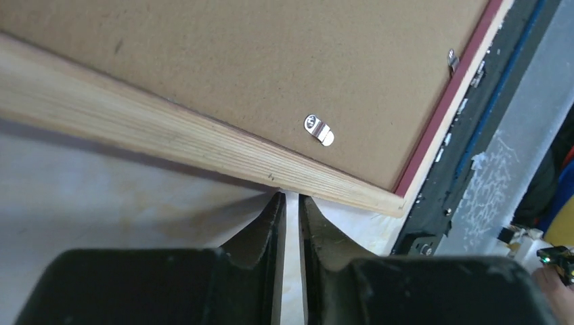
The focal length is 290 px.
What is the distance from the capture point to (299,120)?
126 mm

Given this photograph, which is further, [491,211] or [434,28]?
[491,211]

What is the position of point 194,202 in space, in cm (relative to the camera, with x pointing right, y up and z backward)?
(-4.0, -1.6, -11.9)

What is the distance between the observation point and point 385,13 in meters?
0.138

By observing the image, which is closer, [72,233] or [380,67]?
[72,233]

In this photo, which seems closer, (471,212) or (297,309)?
(297,309)

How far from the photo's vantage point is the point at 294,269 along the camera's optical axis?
0.599 ft

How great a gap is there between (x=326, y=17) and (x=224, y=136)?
6.4 centimetres

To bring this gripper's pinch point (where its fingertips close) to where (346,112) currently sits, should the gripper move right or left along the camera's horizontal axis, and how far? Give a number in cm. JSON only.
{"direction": "right", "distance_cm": 2.7}

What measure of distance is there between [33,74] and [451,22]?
204 millimetres

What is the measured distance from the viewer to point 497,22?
0.211m

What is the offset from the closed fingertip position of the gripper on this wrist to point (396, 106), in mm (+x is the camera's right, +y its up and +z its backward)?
(62, 52, -24)

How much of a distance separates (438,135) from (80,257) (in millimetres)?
225

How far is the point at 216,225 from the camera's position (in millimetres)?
131

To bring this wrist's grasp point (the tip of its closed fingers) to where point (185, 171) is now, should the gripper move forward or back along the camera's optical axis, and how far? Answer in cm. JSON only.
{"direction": "back", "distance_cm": 3.8}

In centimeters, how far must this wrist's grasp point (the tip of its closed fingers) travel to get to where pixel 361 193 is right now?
4.2

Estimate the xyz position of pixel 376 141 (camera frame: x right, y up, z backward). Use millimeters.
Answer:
(49, 12, -172)

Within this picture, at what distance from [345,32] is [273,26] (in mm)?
39

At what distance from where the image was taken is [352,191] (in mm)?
158

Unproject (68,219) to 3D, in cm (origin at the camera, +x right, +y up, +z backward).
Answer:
(-7.1, -1.8, -9.1)

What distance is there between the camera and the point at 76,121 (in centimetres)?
6.8

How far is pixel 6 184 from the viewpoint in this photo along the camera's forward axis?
0.079m

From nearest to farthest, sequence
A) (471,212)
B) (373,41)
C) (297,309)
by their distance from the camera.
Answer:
(373,41)
(297,309)
(471,212)

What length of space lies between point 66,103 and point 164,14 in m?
0.035

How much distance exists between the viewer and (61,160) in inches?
3.33

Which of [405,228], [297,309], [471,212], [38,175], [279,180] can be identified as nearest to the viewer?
[38,175]

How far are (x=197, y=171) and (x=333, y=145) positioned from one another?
0.068m
